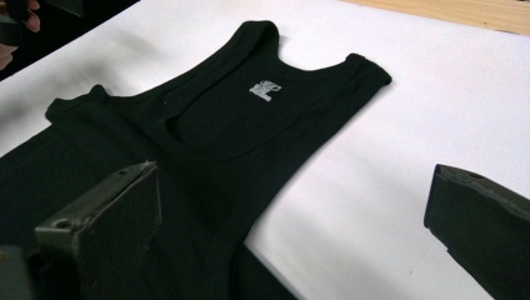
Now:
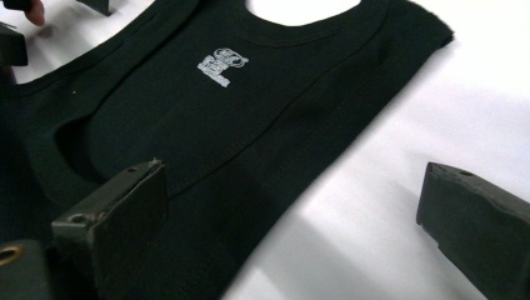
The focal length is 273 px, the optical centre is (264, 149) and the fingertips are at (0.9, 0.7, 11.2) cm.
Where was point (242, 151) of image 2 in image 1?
[282, 132]
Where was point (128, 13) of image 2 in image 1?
[194, 57]
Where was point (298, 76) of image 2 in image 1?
[311, 96]
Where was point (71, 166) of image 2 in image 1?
[179, 140]
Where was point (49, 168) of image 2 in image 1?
[161, 141]
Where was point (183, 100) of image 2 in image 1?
[242, 108]
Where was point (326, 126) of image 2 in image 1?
[328, 120]
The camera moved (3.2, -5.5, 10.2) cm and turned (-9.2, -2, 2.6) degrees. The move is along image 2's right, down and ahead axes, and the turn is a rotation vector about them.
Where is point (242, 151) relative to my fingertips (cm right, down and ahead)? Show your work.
Same point in image 1: (282, 132)
Lens distortion: small
With the camera's turn undone = (282, 132) rotated by (9.2, 2, -2.6) degrees = (290, 86)
Disparity in y = 86 - 151 = -65 px
Pixels from centre = 86 - 149 = -63 px
Depth = (focal length * move down - pixels from centre * move ahead) / disparity = (273 * (-5.5) - (-63) * 10.2) / (-65) = (-1501.5 - (-642.6)) / (-65) = -858.9 / (-65) = 13.2 cm
Right of the camera = (x - centre x) * depth / focal length = (242 - 264) * 13.2 / 273 = -1.1 cm
Down from the camera = (y - centre y) * depth / focal length = (151 - 149) * 13.2 / 273 = 0.1 cm
Offset = (right, down, depth) - fingertips = (-1.1, 0.1, 13.2) - (0.9, 0.7, 11.2) = (-2.0, -0.6, 2.0) cm
Between the fingers? no
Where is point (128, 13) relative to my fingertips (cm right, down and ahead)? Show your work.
Same point in image 1: (194, 57)
Lens distortion: small
With the camera's turn undone = (194, 57) rotated by (9.2, 2, -2.6) degrees = (194, 9)
Disparity in x = 194 - 128 = 66 px
Pixels from centre = 194 - 264 = -70 px
Depth = (focal length * move right - pixels from centre * move ahead) / disparity = (273 * 3.2 - (-70) * 10.2) / 66 = (873.6 - (-714)) / 66 = 1587.6 / 66 = 24.1 cm
Right of the camera ≈ -12.2 cm
Down from the camera ≈ -12.2 cm
Offset = (right, down, depth) - fingertips = (-12.2, -12.2, 24.1) - (0.9, 0.7, 11.2) = (-13.1, -12.9, 12.9) cm
Between the fingers? no
